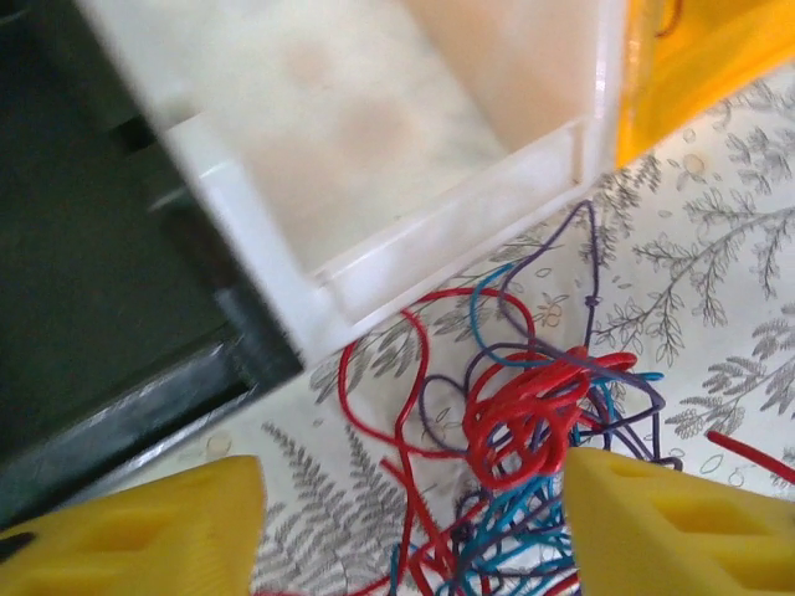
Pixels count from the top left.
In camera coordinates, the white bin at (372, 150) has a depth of 185 mm.
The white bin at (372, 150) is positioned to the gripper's left.
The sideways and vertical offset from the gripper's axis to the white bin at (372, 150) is 14 mm left and 42 mm up.
